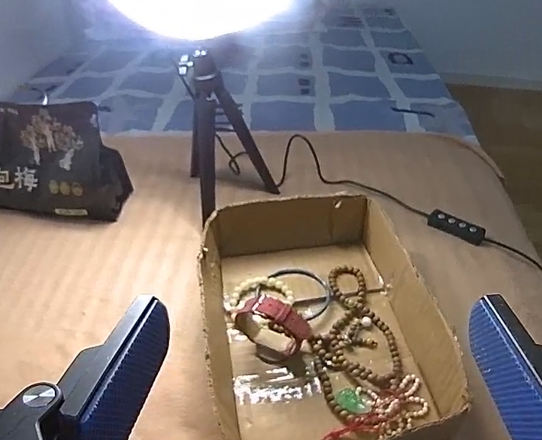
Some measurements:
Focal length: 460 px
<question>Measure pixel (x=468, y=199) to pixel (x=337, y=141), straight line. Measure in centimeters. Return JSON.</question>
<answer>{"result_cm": 21.9}</answer>
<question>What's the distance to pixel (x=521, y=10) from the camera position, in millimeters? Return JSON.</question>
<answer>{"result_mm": 1490}</answer>
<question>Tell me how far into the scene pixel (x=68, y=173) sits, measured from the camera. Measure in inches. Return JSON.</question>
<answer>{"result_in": 20.3}</answer>
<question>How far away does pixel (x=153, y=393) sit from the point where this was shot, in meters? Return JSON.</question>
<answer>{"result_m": 0.361}</answer>
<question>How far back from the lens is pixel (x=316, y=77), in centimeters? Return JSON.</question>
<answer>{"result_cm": 93.6}</answer>
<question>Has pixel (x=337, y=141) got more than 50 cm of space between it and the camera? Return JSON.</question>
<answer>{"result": true}</answer>
